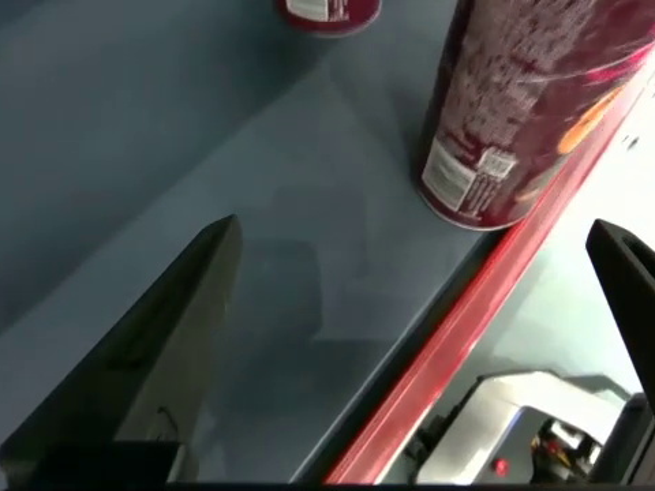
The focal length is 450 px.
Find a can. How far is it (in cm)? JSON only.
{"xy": [541, 60], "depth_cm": 13.3}
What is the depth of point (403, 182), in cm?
23.3
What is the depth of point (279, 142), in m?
0.240
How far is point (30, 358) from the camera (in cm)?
19.1
